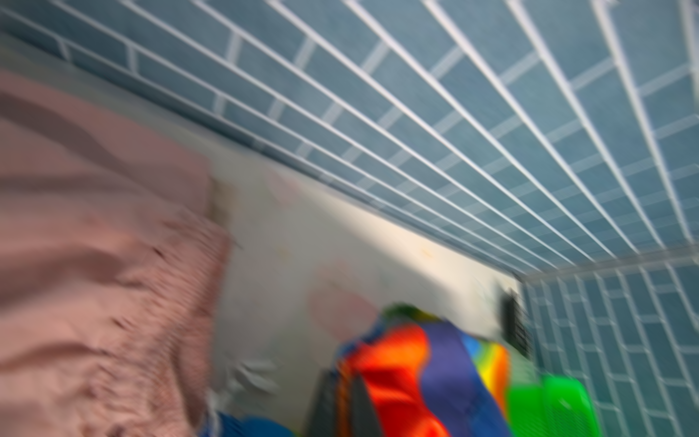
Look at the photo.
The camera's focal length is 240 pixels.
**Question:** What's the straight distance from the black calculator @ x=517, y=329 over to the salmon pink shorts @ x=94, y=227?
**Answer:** 794 millimetres.

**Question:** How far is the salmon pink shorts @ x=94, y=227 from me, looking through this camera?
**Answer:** 167 millimetres.

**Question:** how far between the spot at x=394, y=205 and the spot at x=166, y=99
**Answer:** 396 millimetres.

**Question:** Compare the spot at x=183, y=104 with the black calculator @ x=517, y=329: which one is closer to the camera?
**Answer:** The spot at x=183, y=104.

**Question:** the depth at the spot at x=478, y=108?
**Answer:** 298 millimetres.

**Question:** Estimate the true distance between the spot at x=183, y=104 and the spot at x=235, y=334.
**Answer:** 281 millimetres.

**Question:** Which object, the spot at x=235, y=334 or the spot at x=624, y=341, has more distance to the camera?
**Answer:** The spot at x=624, y=341.

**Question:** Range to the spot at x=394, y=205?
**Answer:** 502 millimetres.

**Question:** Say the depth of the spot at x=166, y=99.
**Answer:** 312 millimetres.

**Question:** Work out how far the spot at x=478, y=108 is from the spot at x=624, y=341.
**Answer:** 744 millimetres.

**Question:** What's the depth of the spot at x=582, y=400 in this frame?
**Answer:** 574 millimetres.

